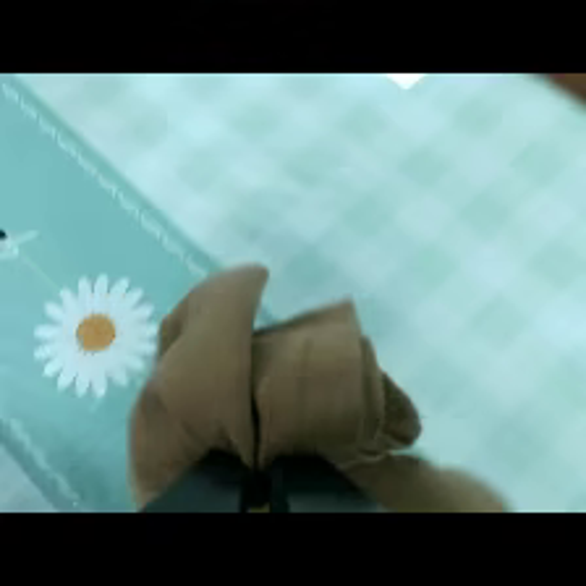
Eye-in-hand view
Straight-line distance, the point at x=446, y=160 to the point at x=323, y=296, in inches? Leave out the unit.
7.2
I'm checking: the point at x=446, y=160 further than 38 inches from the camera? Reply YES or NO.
NO
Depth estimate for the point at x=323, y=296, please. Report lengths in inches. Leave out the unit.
21.8
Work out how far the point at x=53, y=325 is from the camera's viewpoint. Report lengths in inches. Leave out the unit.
23.0
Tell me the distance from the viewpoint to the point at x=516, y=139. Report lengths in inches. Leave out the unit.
22.7
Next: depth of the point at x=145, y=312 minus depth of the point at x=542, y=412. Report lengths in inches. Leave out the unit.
3.1
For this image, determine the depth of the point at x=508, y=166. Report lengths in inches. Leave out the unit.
22.5
